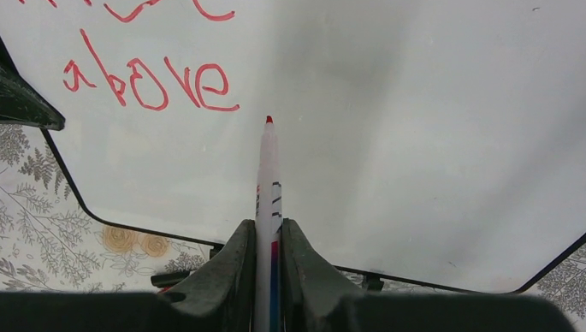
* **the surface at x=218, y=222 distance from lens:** 13.1 inches.
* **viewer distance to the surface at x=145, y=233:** 15.0 inches.
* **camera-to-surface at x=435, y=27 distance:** 7.4 inches.
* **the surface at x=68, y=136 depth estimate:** 11.0 inches.
